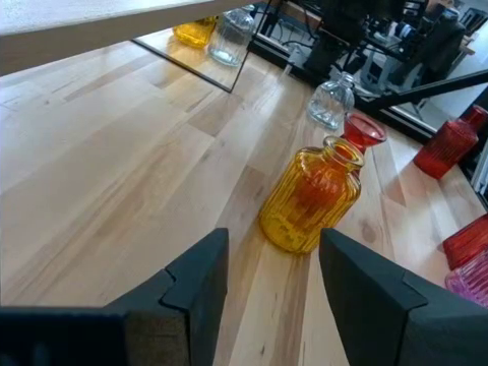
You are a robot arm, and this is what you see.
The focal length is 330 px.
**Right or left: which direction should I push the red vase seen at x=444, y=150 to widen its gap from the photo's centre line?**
right

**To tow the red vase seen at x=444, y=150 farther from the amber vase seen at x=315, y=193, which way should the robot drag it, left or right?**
right

